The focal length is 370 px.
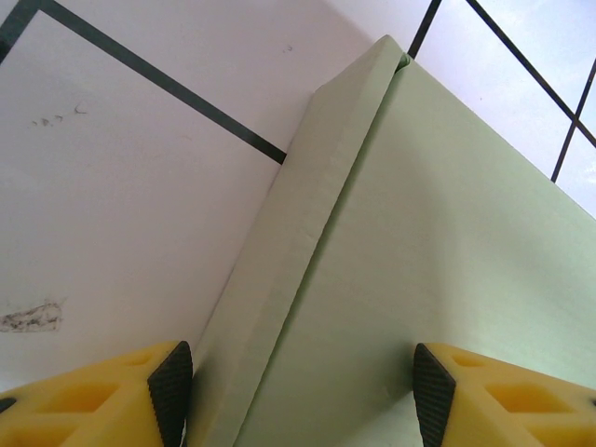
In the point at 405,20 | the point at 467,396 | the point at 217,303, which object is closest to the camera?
the point at 467,396

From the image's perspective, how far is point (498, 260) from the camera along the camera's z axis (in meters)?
0.108

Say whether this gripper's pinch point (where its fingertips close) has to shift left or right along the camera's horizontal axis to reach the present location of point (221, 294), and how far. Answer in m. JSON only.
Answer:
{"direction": "left", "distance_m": 0.024}

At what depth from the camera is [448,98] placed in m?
0.098

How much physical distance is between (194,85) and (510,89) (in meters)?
0.137

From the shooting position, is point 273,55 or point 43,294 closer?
point 43,294

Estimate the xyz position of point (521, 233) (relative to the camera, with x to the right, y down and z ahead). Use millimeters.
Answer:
(69, 2, 112)

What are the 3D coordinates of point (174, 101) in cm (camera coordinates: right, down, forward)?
(-3.4, -3.5, 10.3)

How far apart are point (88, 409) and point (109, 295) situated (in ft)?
0.104

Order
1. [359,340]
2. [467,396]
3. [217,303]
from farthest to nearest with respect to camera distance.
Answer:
[217,303], [359,340], [467,396]

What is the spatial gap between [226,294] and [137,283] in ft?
0.080

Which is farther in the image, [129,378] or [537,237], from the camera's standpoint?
[537,237]

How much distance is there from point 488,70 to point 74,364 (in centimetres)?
18.2

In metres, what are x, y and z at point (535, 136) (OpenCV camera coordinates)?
(0.112, -0.042, 0.170)

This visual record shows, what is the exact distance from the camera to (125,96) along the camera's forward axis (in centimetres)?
9.7

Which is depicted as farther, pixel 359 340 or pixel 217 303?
pixel 217 303

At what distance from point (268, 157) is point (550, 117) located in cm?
14.6

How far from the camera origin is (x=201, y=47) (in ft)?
0.344

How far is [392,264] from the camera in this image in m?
0.091

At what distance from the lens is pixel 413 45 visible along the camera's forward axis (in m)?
0.137

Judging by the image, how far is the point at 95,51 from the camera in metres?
0.094

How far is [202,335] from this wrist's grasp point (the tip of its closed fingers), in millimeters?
32

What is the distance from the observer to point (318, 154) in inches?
3.59

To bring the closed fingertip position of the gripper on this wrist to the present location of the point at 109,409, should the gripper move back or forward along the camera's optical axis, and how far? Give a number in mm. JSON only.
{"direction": "back", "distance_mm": 32}

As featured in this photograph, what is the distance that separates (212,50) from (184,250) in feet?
0.192

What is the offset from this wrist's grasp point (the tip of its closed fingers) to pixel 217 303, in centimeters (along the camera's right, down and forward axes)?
(-2.5, -1.1, 1.6)

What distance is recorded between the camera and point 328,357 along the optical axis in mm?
84
